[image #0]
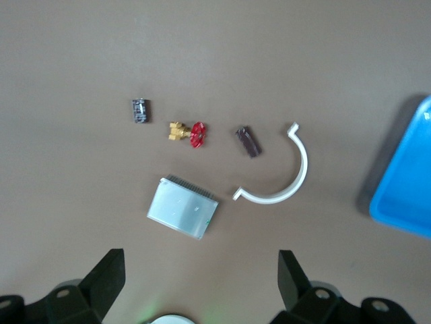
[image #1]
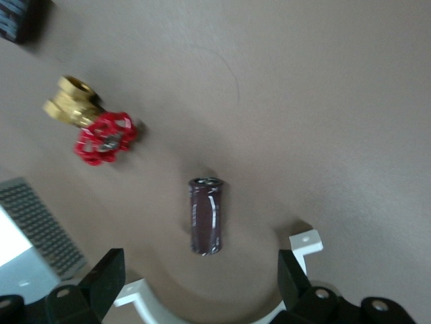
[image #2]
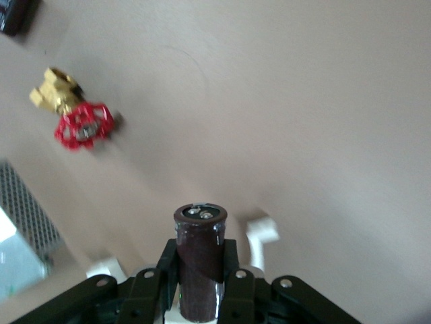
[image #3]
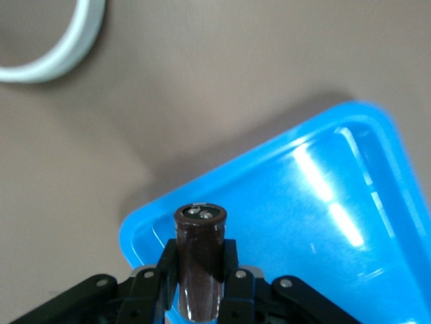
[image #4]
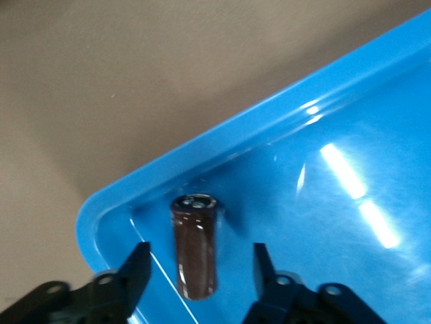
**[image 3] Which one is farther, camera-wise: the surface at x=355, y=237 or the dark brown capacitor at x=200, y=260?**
the surface at x=355, y=237

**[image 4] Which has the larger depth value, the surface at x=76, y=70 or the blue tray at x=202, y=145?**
the surface at x=76, y=70

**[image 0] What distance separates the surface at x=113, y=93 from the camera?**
0.546 m

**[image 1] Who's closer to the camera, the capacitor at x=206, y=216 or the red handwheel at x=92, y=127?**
the red handwheel

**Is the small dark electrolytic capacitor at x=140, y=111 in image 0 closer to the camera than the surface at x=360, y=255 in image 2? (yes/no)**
no

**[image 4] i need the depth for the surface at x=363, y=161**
0.151 m

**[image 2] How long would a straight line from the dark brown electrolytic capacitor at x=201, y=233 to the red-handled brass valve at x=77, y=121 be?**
0.149 m

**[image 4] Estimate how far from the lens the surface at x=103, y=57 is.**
0.160 m

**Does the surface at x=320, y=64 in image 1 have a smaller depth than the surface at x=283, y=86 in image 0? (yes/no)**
yes

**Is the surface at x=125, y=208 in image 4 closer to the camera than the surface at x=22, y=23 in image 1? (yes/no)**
yes

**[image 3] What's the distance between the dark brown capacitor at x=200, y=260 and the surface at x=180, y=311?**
0.041 m

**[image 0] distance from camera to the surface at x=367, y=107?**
0.501 m

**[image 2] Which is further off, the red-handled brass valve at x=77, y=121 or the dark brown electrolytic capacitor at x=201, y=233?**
the red-handled brass valve

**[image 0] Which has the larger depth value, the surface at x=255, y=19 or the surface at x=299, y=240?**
the surface at x=299, y=240

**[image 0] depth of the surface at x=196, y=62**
0.512 m

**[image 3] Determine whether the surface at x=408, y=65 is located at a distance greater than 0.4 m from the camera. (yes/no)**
no

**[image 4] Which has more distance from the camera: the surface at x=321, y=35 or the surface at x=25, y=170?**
the surface at x=25, y=170

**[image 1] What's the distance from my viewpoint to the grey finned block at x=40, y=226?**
0.244 m

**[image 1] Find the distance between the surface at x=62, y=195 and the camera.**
0.255 m

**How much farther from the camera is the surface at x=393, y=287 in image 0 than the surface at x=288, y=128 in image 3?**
0.360 m

